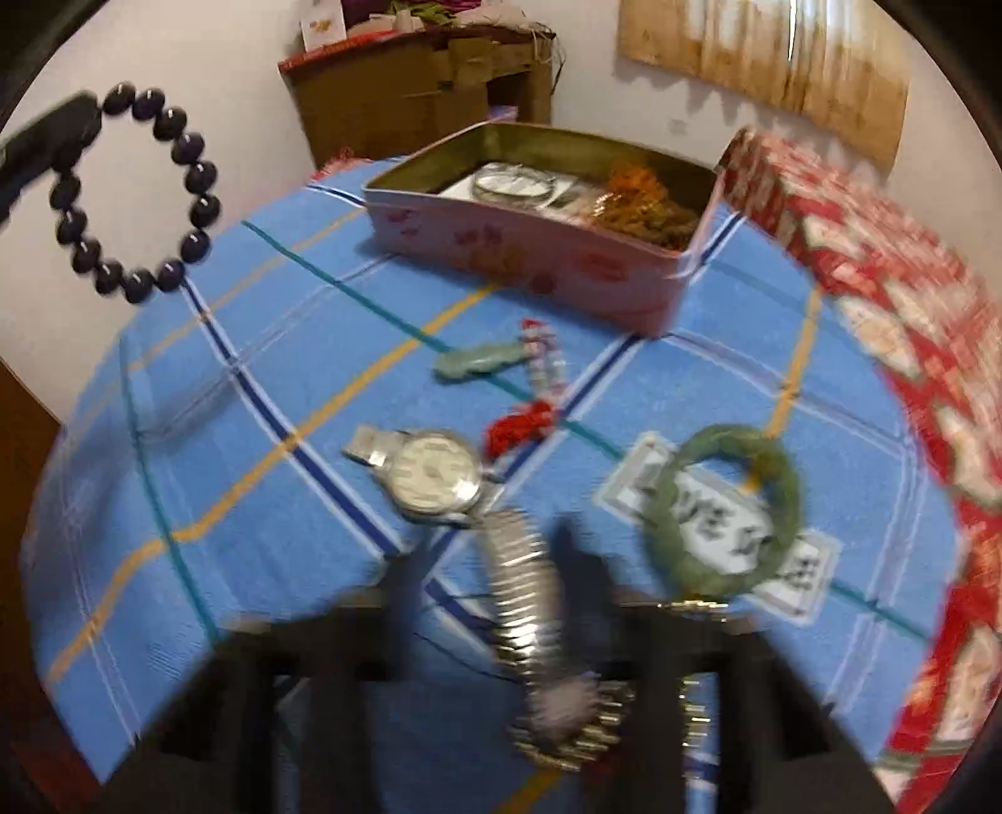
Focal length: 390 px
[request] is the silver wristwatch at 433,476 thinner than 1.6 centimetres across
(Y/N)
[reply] N
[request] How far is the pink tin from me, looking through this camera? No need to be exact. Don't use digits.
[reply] fifteen centimetres
